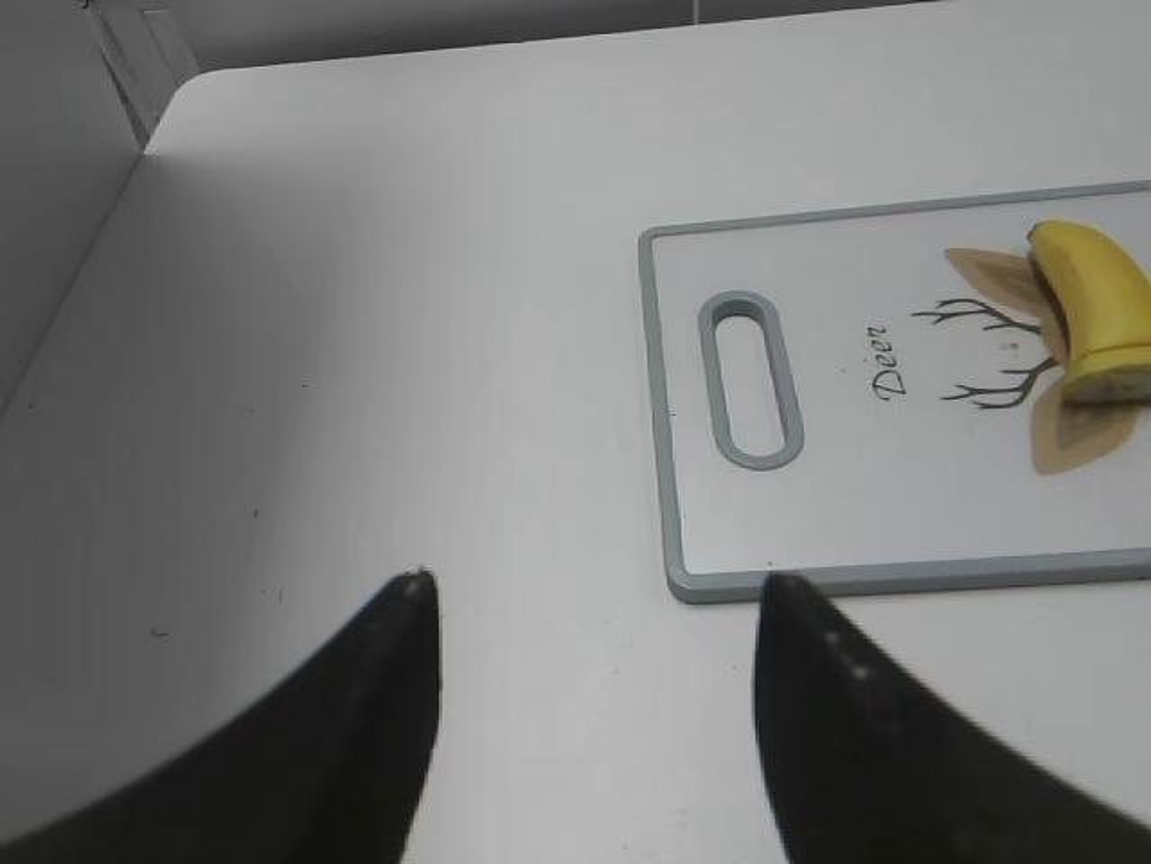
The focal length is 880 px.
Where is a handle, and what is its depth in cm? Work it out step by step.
Position in the image: (732, 305)
Endpoints: (707, 387), (790, 373)
Size in pixels = √((790 − 707)² + (387 − 373)²) = 84 px
Real size ≈ 4.0 cm
Depth = focal length × real size / size in pixels = 880 × 4.0 / 84 = 41.9 cm
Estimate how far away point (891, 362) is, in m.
0.417
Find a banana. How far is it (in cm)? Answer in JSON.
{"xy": [1097, 279], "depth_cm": 40.2}
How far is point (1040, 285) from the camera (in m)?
0.439
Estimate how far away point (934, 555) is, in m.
0.355
